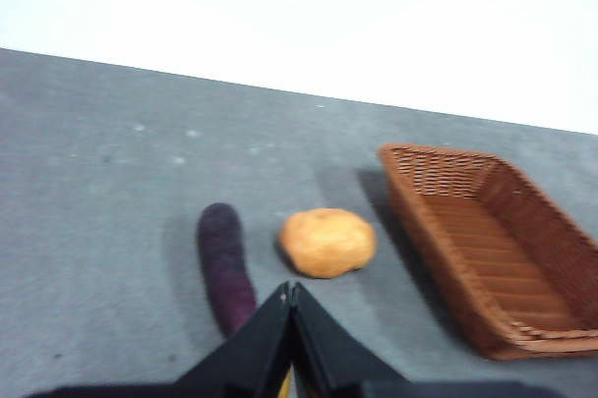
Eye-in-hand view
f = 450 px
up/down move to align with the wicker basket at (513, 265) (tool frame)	0.16 m down
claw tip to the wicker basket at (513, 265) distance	0.44 m
